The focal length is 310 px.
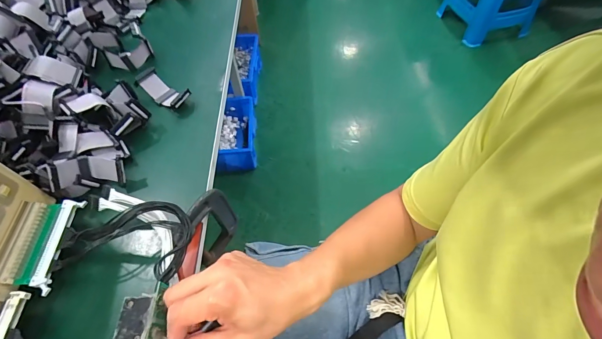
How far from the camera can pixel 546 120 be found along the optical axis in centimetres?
23.5

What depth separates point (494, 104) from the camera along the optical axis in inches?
11.13

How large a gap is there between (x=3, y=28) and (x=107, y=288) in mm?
416

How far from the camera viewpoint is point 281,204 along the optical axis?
127.5cm

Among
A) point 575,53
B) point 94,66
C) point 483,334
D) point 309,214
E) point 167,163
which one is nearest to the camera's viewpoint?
point 575,53

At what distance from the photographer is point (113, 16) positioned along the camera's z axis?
66.4cm

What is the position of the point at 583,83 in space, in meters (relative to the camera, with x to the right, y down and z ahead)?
(0.198, -0.060, 0.217)

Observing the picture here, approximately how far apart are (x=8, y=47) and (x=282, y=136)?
98.9 cm

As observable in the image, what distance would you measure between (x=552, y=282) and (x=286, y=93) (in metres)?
1.50

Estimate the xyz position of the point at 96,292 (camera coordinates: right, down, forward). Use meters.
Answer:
(-0.241, 0.145, 0.366)

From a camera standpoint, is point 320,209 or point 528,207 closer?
point 528,207

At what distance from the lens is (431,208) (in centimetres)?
37.3

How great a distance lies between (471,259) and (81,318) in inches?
16.56

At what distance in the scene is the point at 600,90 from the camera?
0.21 metres

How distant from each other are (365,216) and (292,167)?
0.93 m

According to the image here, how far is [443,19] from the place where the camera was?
1.84m

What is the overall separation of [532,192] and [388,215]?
0.19m

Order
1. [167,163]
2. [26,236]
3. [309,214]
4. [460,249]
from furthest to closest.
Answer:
1. [309,214]
2. [167,163]
3. [26,236]
4. [460,249]

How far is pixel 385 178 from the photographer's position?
1366mm

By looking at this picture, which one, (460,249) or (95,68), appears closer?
(460,249)

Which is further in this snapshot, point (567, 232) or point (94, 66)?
point (94, 66)

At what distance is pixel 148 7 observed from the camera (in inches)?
27.33

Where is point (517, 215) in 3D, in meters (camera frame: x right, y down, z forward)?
(0.173, 0.037, 0.247)
